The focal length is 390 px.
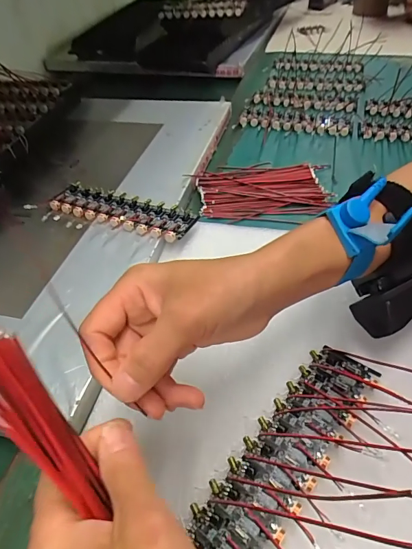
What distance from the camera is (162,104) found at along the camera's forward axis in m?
0.610

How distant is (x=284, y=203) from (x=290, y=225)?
33 millimetres

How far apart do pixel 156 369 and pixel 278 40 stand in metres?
0.890

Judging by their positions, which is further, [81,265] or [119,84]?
[119,84]

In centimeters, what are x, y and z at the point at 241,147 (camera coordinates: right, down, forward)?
(4.7, -17.1, 52.4)

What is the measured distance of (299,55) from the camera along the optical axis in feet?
2.515

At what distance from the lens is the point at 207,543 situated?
0.202 m

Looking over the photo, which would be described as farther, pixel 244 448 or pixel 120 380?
pixel 244 448

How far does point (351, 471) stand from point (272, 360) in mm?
88

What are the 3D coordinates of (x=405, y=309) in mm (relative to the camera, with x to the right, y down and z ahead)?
(133, 23, 261)

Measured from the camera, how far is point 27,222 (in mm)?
410

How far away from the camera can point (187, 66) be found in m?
0.711

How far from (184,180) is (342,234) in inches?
9.77

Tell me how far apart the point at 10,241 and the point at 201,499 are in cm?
32.6

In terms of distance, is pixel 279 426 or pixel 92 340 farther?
pixel 279 426

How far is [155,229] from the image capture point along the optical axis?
0.368 m

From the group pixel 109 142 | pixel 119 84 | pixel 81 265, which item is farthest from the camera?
pixel 119 84

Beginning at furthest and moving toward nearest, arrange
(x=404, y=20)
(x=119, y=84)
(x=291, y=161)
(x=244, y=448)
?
(x=404, y=20) → (x=119, y=84) → (x=291, y=161) → (x=244, y=448)

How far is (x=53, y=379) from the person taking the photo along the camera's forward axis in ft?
0.883

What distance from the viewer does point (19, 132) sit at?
0.487 m

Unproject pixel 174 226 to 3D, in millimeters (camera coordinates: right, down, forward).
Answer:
(-30, -46, 373)

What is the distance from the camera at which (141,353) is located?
0.179m

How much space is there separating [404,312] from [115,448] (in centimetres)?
20.1
